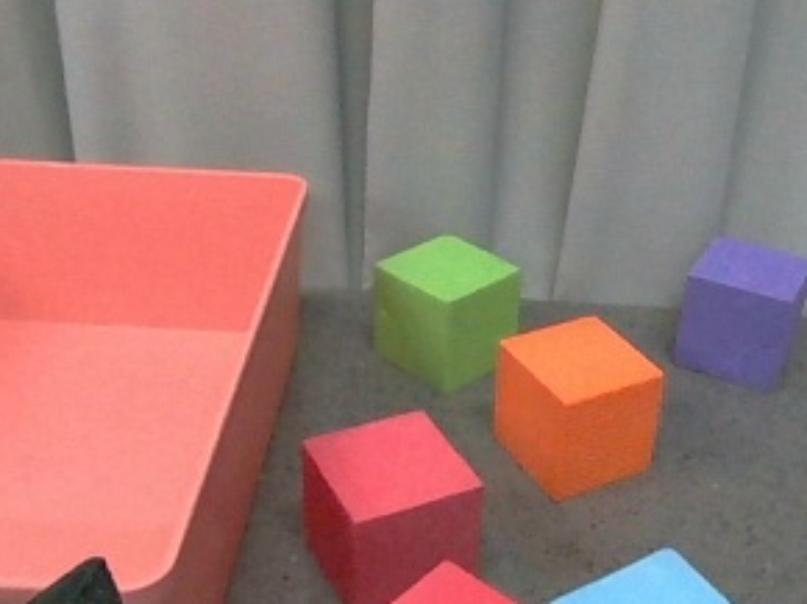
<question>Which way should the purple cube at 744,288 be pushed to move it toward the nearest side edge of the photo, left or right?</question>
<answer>right</answer>
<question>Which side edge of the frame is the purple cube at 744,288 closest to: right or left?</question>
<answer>right</answer>
